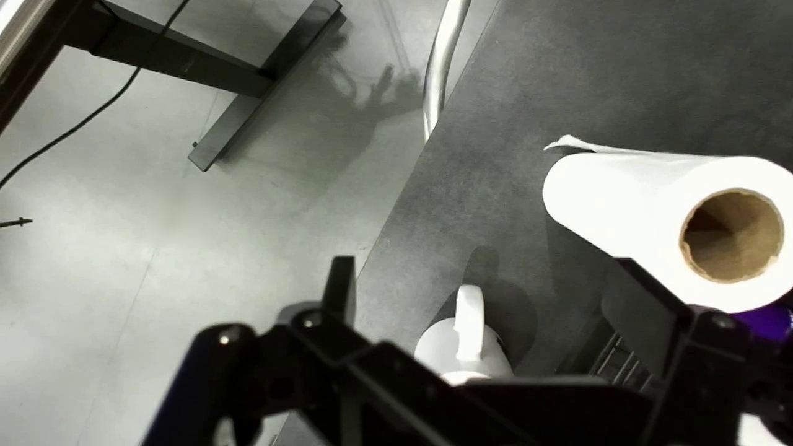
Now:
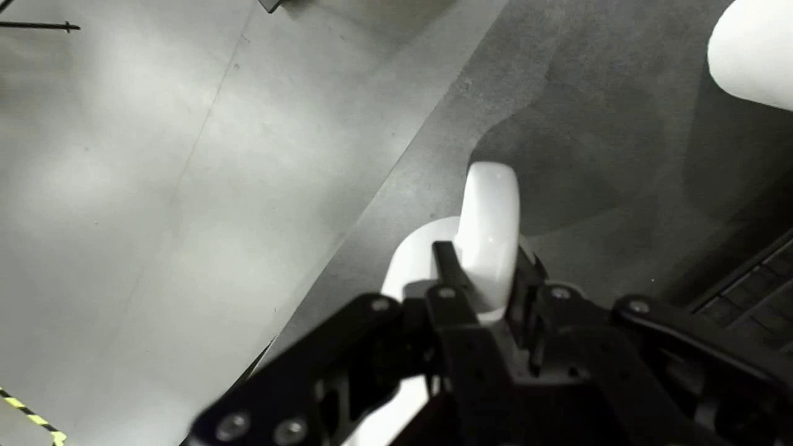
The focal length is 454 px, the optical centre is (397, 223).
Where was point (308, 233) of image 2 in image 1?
hidden
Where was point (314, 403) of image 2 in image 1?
on the gripper
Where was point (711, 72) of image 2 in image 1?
[551, 215]
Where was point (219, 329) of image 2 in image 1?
out of view
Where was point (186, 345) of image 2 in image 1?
out of view
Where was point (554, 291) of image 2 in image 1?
on the gripper
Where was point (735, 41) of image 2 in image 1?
[555, 199]
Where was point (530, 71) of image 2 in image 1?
[430, 228]
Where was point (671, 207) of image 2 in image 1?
[553, 310]
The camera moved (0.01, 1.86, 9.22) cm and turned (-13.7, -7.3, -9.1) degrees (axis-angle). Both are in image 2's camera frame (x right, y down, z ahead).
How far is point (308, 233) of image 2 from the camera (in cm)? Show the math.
Same point in image 1: hidden, so can't triangulate
Estimated depth: about 145.0 cm
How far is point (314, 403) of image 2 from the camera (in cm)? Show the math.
Same point in image 1: it moves with the camera, so can't triangulate
Estimated depth: about 8.8 cm
